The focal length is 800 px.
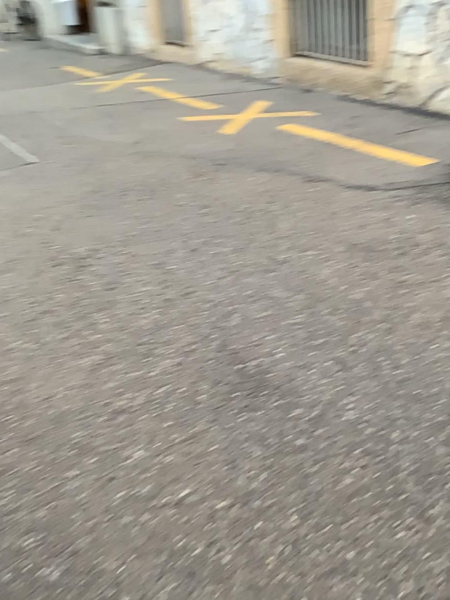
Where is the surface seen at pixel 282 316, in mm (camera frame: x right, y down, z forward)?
(223, 64, 3063)

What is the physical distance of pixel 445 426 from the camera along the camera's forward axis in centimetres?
226

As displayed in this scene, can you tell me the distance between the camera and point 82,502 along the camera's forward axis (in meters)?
2.18

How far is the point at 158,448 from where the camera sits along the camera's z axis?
93.0 inches

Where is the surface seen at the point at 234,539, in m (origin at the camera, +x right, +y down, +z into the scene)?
(0.02, 0.59, 1.95)

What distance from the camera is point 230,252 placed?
148 inches

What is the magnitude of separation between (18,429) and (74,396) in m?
0.23

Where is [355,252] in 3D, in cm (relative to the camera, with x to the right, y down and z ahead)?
(58, -21, 356)

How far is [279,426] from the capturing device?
7.82ft

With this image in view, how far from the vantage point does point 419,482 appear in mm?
2049

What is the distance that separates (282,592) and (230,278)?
6.11 ft

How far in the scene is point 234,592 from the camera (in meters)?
1.79

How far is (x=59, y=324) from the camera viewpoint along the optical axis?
3.28m

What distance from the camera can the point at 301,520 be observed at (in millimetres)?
1980
